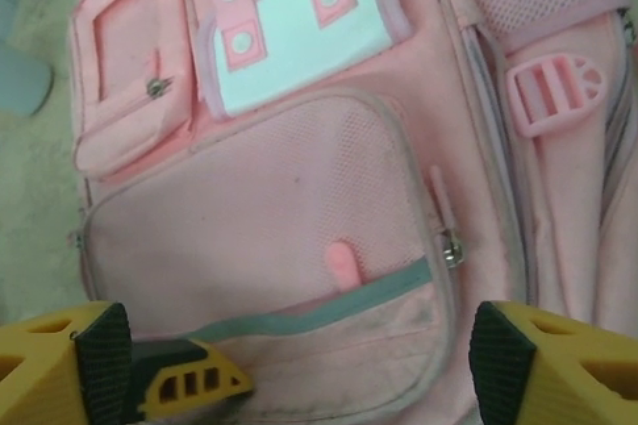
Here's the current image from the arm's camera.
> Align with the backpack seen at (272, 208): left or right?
left
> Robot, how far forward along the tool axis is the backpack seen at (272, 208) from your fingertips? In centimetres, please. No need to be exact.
14
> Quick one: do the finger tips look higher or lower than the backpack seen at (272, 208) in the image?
lower
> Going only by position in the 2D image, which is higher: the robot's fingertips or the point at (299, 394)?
the robot's fingertips
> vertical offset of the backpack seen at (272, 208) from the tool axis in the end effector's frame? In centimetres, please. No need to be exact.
down by 6
